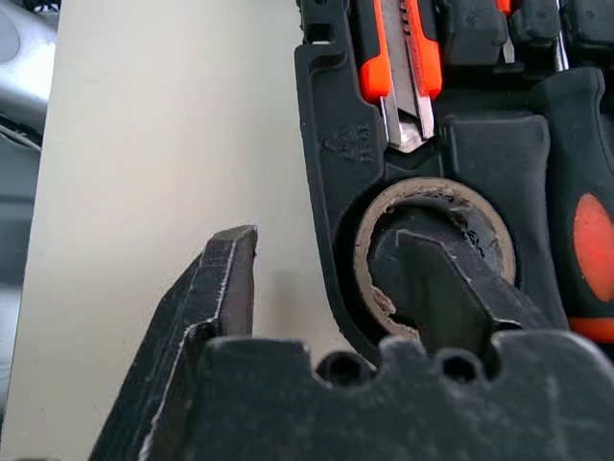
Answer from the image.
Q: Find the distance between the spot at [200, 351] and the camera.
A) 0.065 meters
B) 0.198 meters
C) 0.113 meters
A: A
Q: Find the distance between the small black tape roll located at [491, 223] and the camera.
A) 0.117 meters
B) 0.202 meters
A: A
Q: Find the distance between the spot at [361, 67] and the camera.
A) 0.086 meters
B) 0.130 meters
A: B
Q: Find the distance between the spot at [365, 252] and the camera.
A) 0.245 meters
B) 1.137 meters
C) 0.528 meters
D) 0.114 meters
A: D
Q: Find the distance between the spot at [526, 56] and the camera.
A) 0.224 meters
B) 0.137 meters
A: B
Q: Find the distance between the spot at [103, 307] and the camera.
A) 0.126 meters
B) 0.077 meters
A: A
